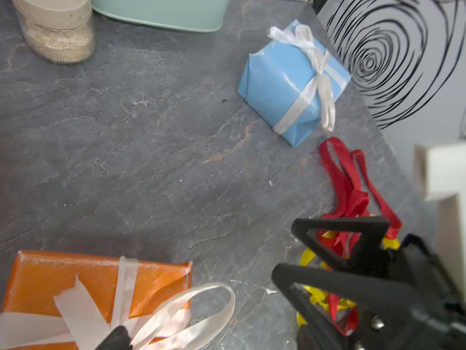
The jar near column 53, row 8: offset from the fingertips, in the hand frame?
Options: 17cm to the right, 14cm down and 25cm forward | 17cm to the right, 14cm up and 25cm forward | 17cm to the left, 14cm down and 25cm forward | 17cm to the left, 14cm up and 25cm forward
17cm to the left, 14cm up and 25cm forward
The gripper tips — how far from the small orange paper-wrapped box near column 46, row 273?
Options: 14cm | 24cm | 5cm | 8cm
14cm
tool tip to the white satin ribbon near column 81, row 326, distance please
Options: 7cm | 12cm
12cm
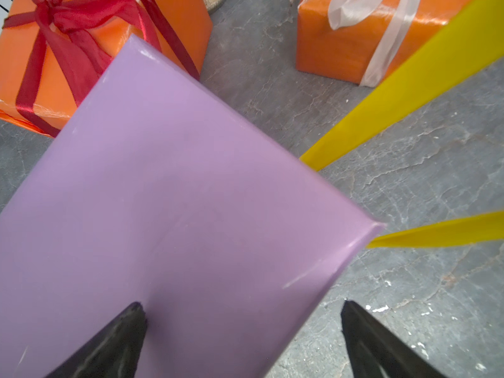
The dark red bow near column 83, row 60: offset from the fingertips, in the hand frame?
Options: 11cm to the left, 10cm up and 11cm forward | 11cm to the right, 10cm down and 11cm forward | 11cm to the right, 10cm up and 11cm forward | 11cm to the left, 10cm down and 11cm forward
11cm to the left, 10cm up and 11cm forward
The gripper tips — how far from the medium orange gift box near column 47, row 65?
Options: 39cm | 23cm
23cm
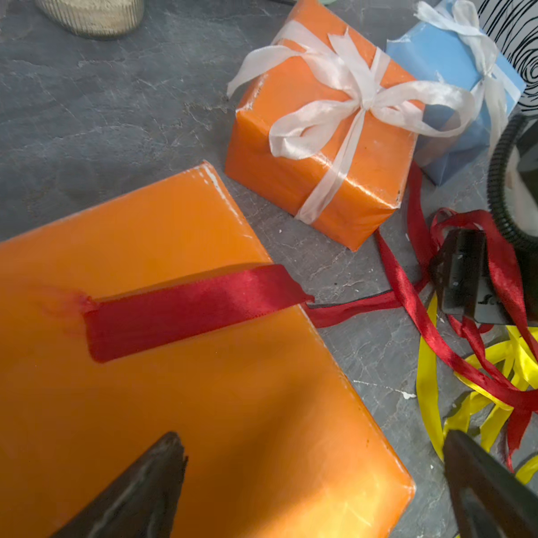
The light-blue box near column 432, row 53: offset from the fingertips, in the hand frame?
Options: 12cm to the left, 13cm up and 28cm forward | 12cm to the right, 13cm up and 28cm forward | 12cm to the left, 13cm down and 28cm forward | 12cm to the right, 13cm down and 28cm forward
12cm to the right, 13cm up and 28cm forward
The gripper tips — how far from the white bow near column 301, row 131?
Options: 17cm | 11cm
17cm
